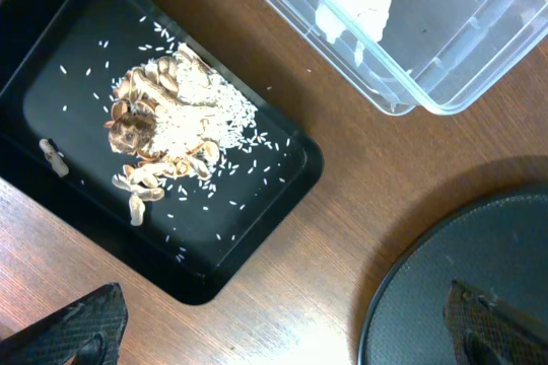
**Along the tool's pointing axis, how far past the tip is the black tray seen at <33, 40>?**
approximately 23.4 centimeters

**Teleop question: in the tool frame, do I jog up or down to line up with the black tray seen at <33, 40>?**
up

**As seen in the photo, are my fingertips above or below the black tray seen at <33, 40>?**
below

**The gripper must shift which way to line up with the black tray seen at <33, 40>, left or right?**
left

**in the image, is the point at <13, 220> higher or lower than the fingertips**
higher

